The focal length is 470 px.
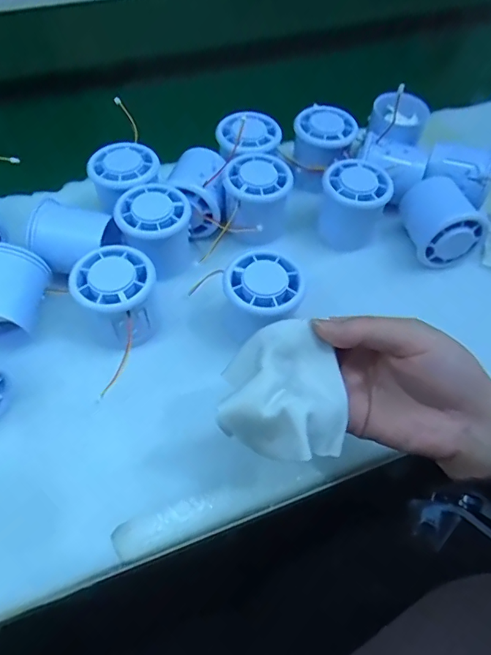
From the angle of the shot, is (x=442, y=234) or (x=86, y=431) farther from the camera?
(x=442, y=234)

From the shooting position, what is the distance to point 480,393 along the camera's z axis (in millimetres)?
242

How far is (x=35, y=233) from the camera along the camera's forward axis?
0.349 meters

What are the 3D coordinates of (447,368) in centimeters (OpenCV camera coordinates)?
(10.1, 2.1, 23.6)

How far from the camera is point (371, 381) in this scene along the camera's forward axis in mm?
262

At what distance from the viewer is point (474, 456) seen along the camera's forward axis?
24.3 centimetres

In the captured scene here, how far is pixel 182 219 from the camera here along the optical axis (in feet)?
1.174

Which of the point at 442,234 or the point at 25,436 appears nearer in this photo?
the point at 25,436

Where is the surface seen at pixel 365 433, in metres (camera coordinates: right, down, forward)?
(0.067, 0.059, 0.264)

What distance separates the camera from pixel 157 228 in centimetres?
34.8

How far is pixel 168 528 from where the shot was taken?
289 mm

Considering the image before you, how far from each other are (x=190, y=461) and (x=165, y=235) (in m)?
0.162

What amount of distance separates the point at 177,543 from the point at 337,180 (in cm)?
28.9

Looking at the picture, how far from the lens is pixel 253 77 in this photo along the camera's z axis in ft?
3.704

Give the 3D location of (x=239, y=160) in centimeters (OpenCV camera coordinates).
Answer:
(-0.5, -13.8, 39.1)

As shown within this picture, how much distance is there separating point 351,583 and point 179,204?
0.405 meters

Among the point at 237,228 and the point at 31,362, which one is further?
the point at 237,228

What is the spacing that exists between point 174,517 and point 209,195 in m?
0.240

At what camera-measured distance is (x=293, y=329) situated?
0.241 meters

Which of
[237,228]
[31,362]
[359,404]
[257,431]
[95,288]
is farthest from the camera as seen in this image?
[237,228]

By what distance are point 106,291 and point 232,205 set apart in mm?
132

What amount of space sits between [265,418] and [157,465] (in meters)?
0.124

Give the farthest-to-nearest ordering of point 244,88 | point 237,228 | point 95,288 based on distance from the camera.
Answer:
point 244,88
point 237,228
point 95,288
